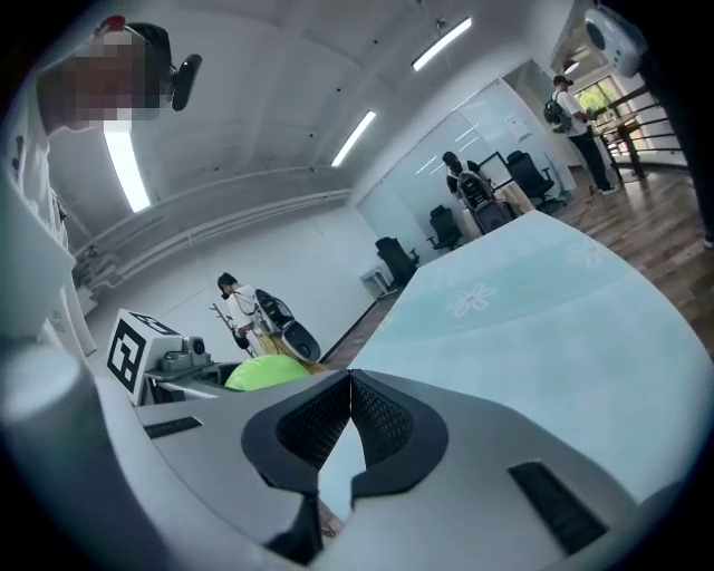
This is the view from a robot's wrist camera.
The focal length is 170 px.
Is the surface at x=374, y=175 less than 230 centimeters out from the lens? No
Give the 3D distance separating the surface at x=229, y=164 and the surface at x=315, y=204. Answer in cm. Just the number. 197.9
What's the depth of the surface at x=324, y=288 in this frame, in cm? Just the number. 332.2
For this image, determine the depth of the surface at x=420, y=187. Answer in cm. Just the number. 323.9
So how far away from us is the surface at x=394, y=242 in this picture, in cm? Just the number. 298.9
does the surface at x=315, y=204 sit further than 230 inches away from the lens No
